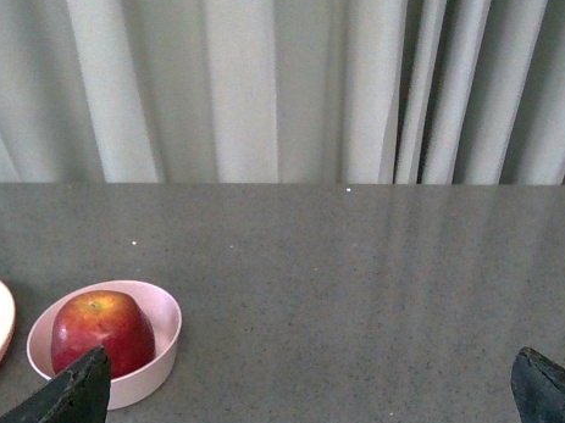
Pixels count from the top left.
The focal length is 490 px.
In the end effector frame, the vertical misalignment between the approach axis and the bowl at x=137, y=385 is 20.0 centimeters down.
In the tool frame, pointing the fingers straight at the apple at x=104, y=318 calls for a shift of 13.2 centimeters left and 15.3 centimeters down.
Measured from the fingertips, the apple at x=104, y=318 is 29.2 centimeters away.
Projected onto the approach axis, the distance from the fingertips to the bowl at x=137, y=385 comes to 18.9 centimeters.
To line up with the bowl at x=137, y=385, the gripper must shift left.
